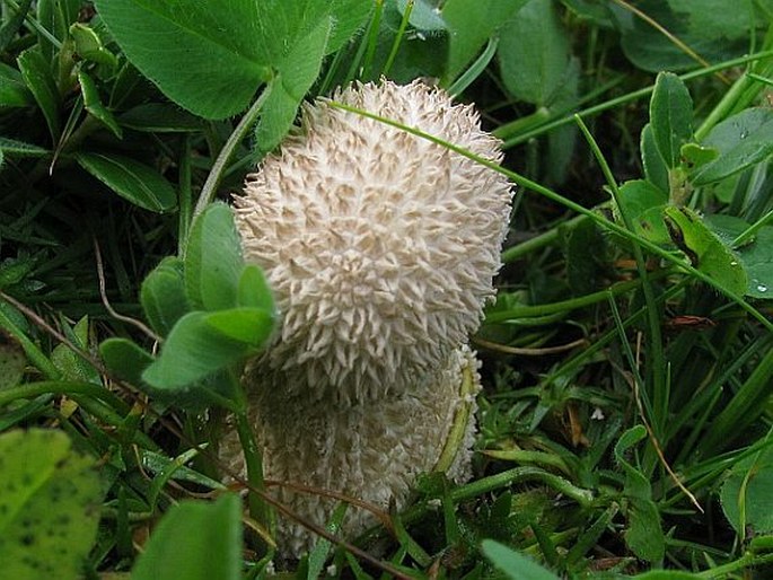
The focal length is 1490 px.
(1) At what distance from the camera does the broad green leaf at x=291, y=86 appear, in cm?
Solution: ~19 centimeters
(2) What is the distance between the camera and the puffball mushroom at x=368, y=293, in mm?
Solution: ~172 millimeters
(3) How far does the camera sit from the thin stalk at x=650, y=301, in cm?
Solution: ~21 centimeters
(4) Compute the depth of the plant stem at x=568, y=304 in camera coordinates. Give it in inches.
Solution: ~9 inches
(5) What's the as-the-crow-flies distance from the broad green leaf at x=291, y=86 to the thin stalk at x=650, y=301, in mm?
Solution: ~62 millimeters
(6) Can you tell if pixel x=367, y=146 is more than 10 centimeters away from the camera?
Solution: Yes
